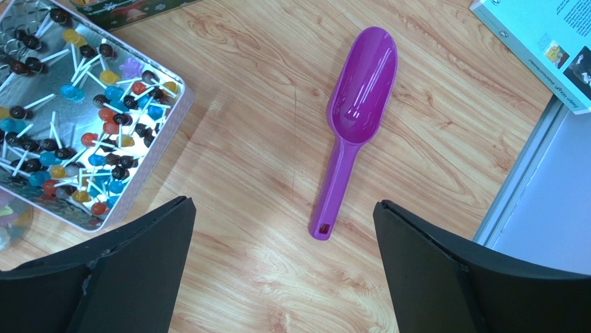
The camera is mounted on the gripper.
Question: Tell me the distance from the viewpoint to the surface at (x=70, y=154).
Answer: ~32.6 centimeters

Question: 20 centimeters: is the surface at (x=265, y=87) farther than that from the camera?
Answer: Yep

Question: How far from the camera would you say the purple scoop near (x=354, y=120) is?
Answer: ~35.8 centimeters

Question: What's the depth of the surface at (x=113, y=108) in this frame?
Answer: ~32.2 centimeters

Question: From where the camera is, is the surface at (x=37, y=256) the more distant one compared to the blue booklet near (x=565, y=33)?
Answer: Nope

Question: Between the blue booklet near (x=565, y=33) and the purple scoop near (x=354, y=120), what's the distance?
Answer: ~28.6 centimeters

